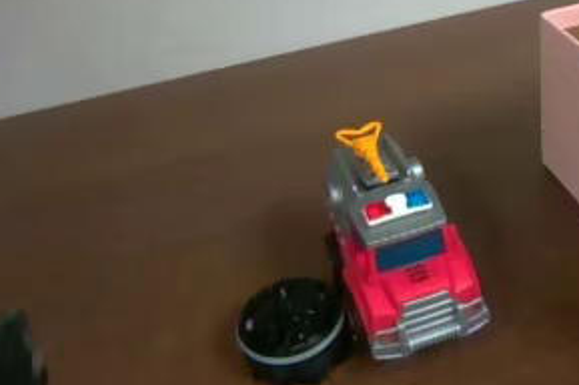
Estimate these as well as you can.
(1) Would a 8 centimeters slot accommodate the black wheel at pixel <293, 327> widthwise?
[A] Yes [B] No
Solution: A
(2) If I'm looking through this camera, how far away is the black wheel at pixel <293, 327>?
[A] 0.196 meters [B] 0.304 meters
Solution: B
